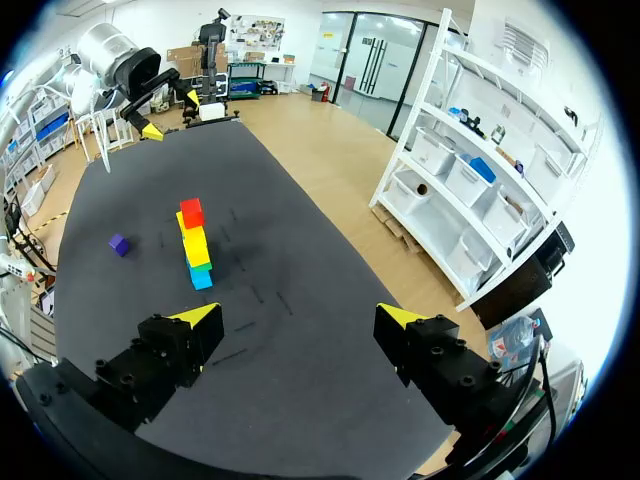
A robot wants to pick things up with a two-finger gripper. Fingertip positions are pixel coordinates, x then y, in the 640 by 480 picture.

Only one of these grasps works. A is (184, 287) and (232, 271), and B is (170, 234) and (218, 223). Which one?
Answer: B

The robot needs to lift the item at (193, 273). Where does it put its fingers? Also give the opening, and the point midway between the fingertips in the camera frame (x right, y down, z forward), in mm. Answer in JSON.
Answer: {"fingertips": [[173, 237], [216, 225]], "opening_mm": 70, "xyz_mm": [-164, -2, 280]}

